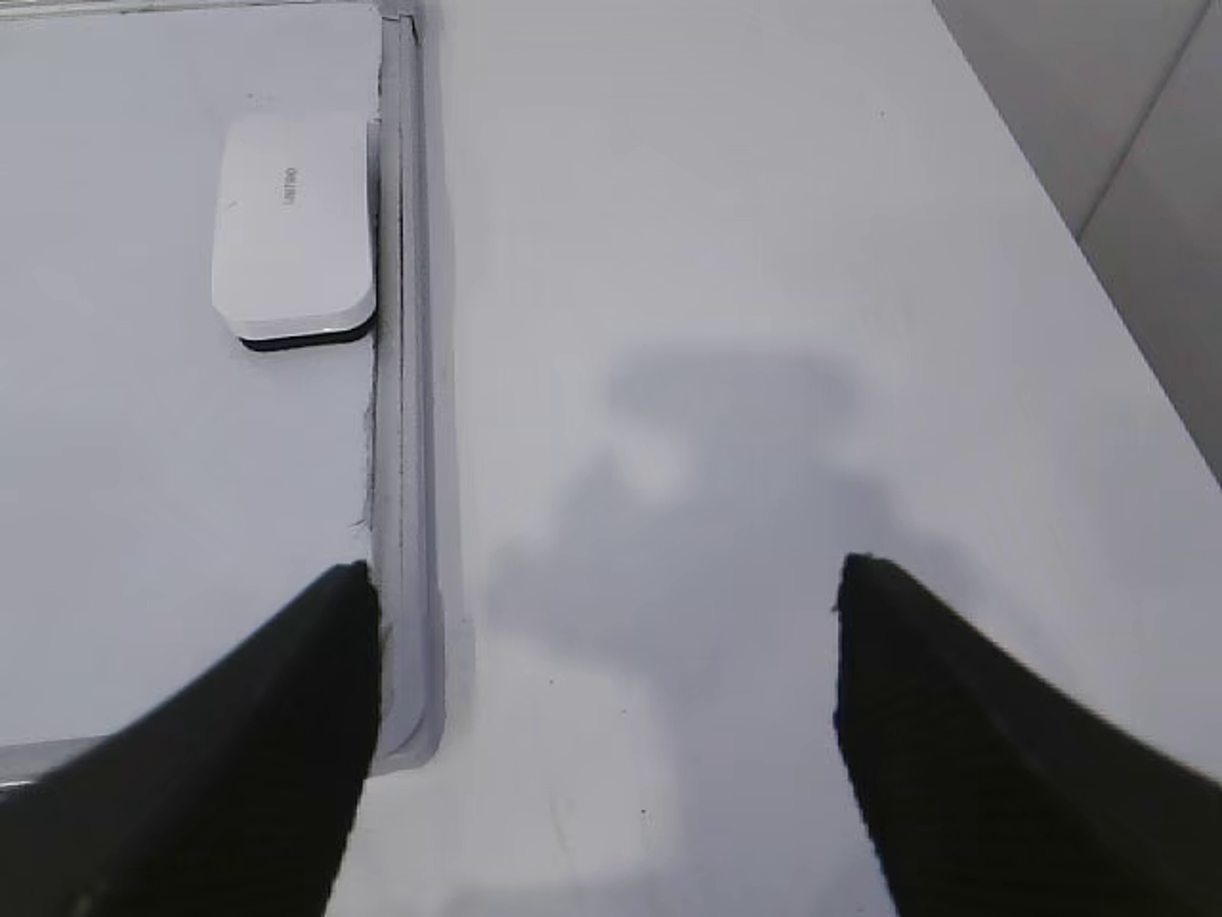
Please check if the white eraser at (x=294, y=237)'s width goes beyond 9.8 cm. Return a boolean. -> false
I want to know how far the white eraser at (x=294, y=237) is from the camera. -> 38.6 cm
